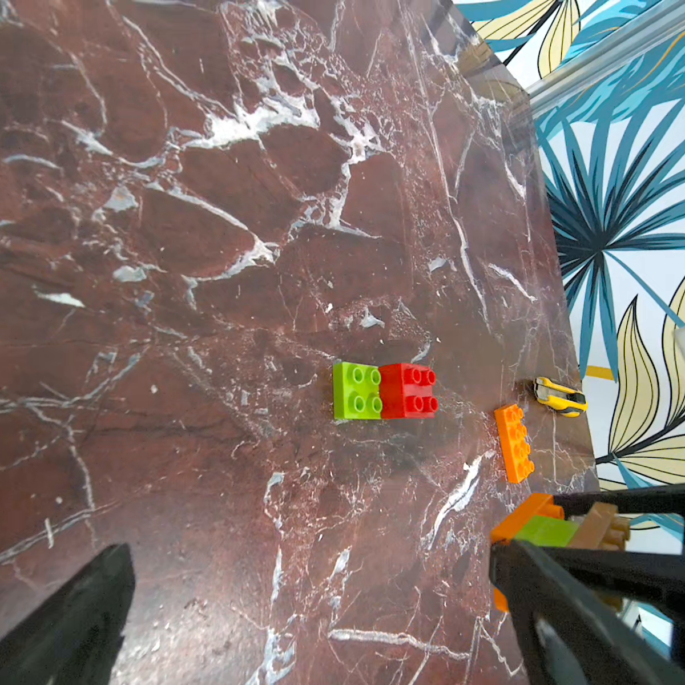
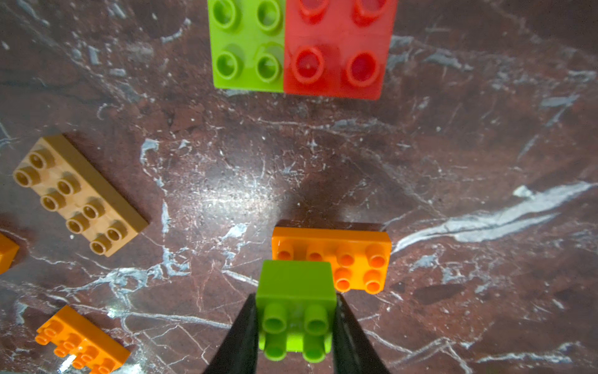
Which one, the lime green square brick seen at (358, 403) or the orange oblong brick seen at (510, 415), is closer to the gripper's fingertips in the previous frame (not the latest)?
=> The lime green square brick.
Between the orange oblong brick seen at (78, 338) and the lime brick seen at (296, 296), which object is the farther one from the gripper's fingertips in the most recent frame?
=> The orange oblong brick.
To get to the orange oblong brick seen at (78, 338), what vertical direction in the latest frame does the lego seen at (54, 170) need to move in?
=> Down.
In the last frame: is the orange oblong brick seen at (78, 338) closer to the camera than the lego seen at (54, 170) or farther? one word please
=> Farther.
